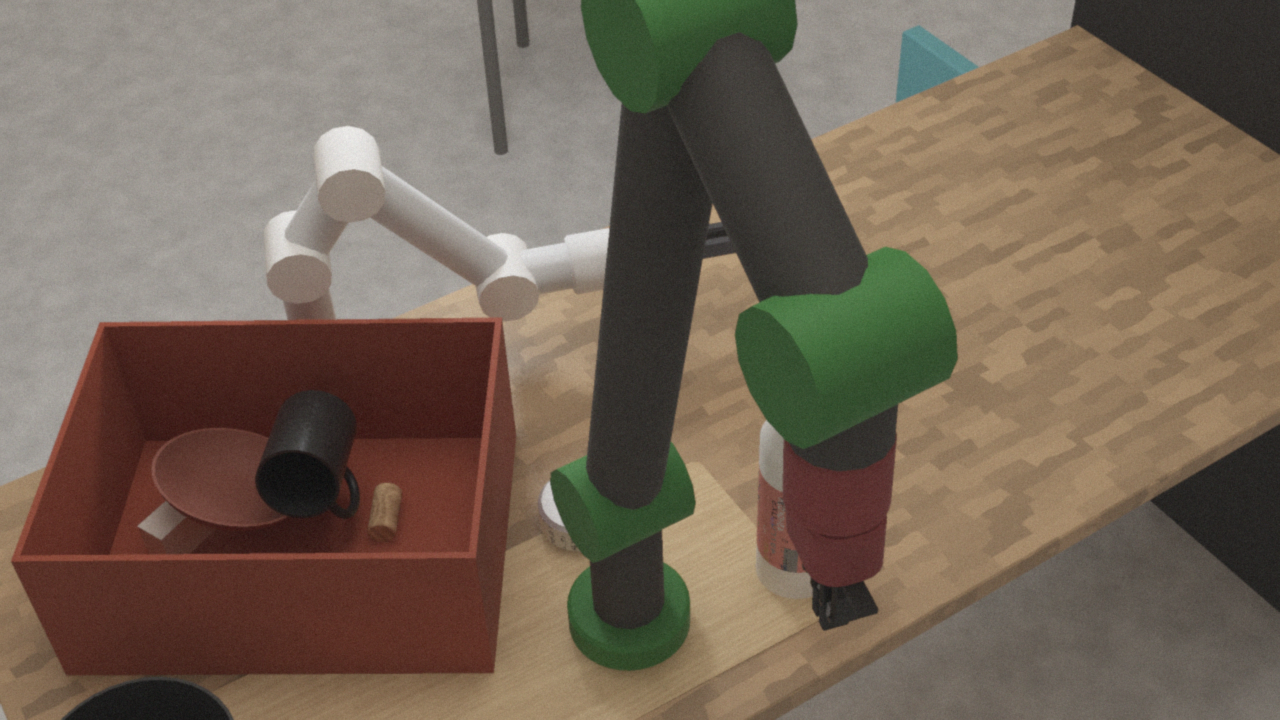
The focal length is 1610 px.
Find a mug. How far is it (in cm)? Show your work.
Location: (304, 475)
Opposite edges: (307, 390), (307, 517)
Span in the image = 517 − 390 = 127 px
Actual span ≈ 12.4 cm
Distance = focal length × actual span ÷ span in the image = 1610 × 12.4 ÷ 127 = 157.2 cm
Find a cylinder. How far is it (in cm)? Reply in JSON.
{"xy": [384, 512], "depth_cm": 158.7}
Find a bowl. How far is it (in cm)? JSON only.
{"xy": [214, 478], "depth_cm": 159.1}
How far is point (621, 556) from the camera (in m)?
1.40
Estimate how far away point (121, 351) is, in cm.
161.1
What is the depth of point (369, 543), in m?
1.59
